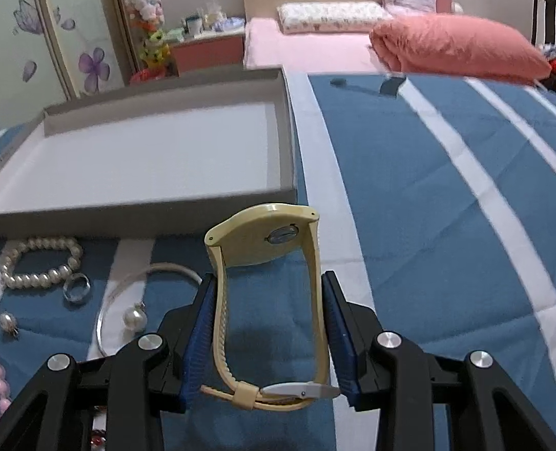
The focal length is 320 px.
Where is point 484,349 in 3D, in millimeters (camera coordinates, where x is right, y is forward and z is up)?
(109, 133, -68)

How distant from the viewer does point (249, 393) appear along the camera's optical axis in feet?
0.30

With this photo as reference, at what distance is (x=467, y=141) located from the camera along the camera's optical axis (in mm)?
257

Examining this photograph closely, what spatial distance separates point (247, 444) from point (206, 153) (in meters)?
0.22

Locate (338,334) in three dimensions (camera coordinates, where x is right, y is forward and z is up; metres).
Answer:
(0.018, 0.087, -0.032)

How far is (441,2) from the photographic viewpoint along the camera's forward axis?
1.59 meters

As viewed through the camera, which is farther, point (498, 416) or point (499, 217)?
point (499, 217)

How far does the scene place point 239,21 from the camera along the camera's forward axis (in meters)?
1.68

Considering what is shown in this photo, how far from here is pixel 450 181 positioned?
0.22 meters

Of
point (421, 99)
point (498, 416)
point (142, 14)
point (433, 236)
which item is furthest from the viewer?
point (142, 14)

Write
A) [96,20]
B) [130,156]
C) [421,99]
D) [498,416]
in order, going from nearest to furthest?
[498,416] < [130,156] < [421,99] < [96,20]

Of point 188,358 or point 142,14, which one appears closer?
point 188,358

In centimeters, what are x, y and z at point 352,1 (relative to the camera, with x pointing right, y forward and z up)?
(50.8, 166.3, 146.6)

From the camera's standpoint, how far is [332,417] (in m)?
0.12

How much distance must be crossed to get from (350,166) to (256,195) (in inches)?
3.89

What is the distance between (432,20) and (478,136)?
1.06 meters

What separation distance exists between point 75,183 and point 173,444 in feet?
0.79

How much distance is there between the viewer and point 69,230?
195mm

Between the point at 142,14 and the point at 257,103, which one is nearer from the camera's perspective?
the point at 257,103

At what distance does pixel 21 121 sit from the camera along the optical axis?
94.6 cm

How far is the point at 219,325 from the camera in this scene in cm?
10.2

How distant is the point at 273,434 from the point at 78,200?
0.772 feet

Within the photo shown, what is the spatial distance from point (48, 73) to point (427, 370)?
169.9 centimetres
